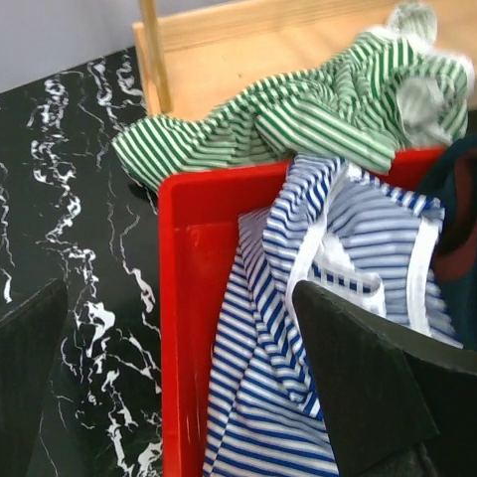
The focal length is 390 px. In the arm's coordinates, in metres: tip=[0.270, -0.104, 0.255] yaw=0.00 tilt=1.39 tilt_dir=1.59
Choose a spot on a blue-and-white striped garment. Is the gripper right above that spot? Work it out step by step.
Blue-and-white striped garment: pixel (265, 426)
Going straight down, the gripper lands at: (211, 387)
Gap right in the image ≈ 0.042 m
Gap up in the image ≈ -0.032 m
Image right, in the arm's axes = (cos(yaw), sin(yaw)) = (cos(0.00), sin(0.00)) = (1.000, 0.000)
Image up, in the arm's axes = (-sin(yaw), cos(yaw)) = (0.000, 1.000)
Move = gap right × image right + gap up × image up = 0.042 × (1.000, 0.000) + (-0.032) × (0.000, 1.000) = (0.042, -0.032) m
New position = tip + move = (0.270, -0.104) + (0.042, -0.032) = (0.312, -0.136) m
Length of the move = √(0.042² + (-0.032)²) = 0.053 m
Lined up (within 0.02 m)? 0.053 ≥ 0.02, so no
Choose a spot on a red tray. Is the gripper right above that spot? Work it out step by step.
Red tray: pixel (202, 204)
Going straight down, the gripper lands at: (211, 387)
Gap right in the image ≈ -0.005 m
Gap up in the image ≈ 0.180 m
Image right, in the arm's axes = (cos(yaw), sin(yaw)) = (cos(0.00), sin(0.00)) = (1.000, 0.000)
Image up, in the arm's axes = (-sin(yaw), cos(yaw)) = (0.000, 1.000)
Move = gap right × image right + gap up × image up = -0.005 × (1.000, 0.000) + 0.180 × (0.000, 1.000) = (-0.005, 0.180) m
New position = tip + move = (0.270, -0.104) + (-0.005, 0.180) = (0.265, 0.076) m
Length of the move = √((-0.005)² + 0.180²) = 0.180 m
Lined up (within 0.02 m)? 0.180 ≥ 0.02, so no
